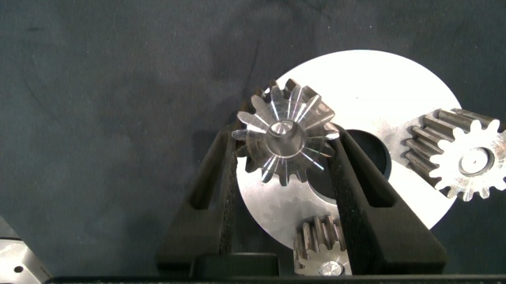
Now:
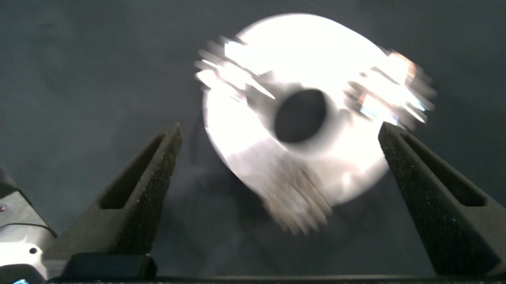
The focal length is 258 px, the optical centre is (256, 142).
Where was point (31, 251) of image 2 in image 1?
[16, 269]
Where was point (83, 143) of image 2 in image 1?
[76, 170]
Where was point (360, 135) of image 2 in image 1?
[407, 187]
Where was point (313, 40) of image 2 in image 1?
[366, 74]
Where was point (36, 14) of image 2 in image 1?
[19, 15]
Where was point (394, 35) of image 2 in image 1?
[466, 72]
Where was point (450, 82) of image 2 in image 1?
out of view
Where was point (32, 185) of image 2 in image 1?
[16, 212]
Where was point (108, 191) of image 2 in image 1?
on the gripper
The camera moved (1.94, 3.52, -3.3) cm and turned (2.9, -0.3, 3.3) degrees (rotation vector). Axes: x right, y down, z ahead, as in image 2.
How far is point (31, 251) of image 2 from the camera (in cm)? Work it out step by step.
Match in image 1: (16, 269)
Lens distortion: small
Without the rotation = (16, 269) rotated by (-2.9, 0.3, -3.3) degrees = (20, 299)
Disparity in y = 299 − 251 = 48 px
Pixels from centre = 299 − 142 = 157 px
Depth = (focal length × move down − pixels from centre × move ahead) ÷ disparity = (258 × 3.52 − 157 × (-3.3)) ÷ 48 = (908.16 − (-518.1)) ÷ 48 = 1426.26 ÷ 48 = 29.7 cm
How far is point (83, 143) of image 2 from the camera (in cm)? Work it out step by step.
Match in image 1: (76, 170)
Lens distortion: small
Without the rotation = (76, 170) rotated by (-2.9, 0.3, -3.3) degrees = (79, 194)
Disparity in y = 194 − 143 = 51 px
Pixels from centre = 194 − 142 = 52 px
Depth = (focal length × move down − pixels from centre × move ahead) ÷ disparity = (258 × 3.52 − 52 × (-3.3)) ÷ 51 = (908.16 − (-171.6)) ÷ 51 = 1079.76 ÷ 51 = 21.2 cm
